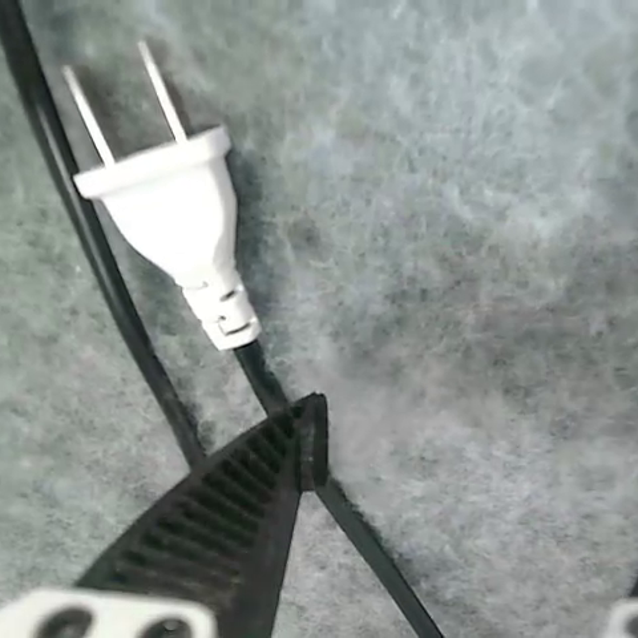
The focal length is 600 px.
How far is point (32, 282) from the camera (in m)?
0.115
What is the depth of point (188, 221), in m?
0.098
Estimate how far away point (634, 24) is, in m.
0.092
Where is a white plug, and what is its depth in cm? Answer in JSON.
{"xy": [168, 193], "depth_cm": 9.6}
